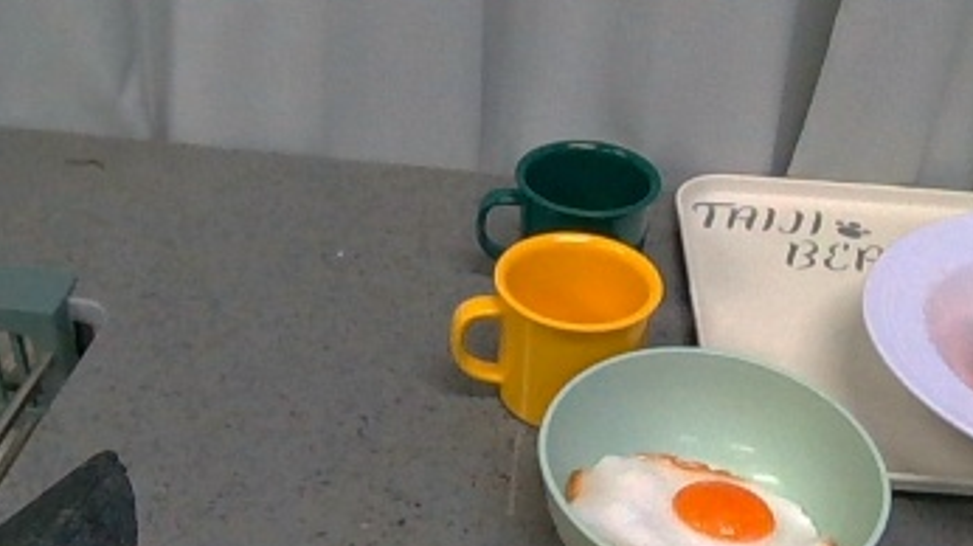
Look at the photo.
Input: I need the distance from the fingertips to the yellow mug.
a: 18.8 cm b: 12.4 cm c: 28.4 cm d: 42.9 cm
Output: d
Input: How far forward is the bowl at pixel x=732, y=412, measured from the fingertips along where the gripper points?
a: 49.0 cm b: 30.9 cm
Output: b
Input: left or right of the gripper, the bowl?
a: right b: left
Output: a
